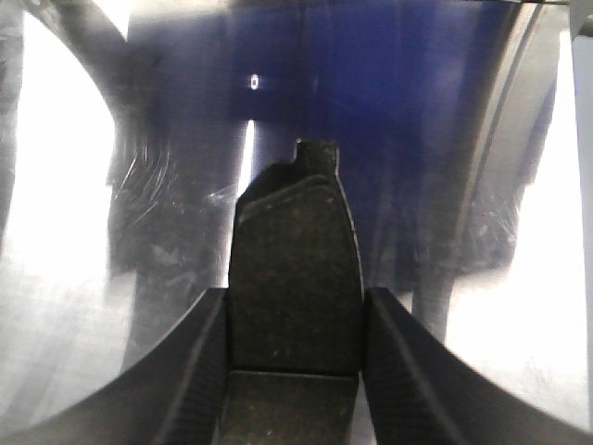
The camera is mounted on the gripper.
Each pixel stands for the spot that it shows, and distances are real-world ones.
**Quick check: how far is the point at (233,336) from the point at (464,146)? Roughly is fine.**
~35 cm

**Quick check: how far is the point at (18,391) from the point at (457,217)? Roughly is fine.**
~38 cm

**Quick check: how far is the point at (523,241) from the point at (548,340)? Roughly is fine.**
~8 cm

**Depth-wise, which is further back, the point at (548,111) or the point at (548,340)?**
The more distant is the point at (548,111).

**Which is further off, the point at (233,336) or the point at (457,217)?**
The point at (457,217).

**Depth estimate for the point at (464,146), please. Roughly is fine.**
Around 41 cm.

